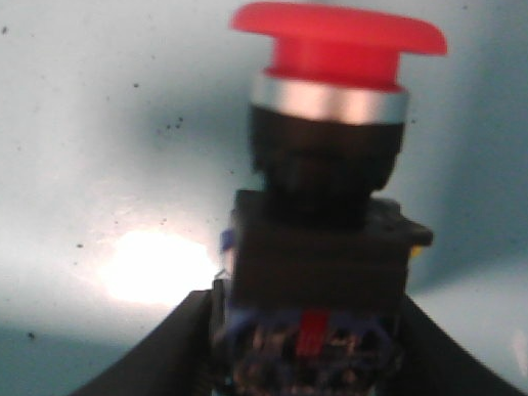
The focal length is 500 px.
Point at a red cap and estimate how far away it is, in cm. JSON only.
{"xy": [325, 43], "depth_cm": 8.7}
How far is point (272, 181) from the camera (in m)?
0.095
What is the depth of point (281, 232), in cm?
8.9
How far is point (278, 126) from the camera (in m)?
0.090
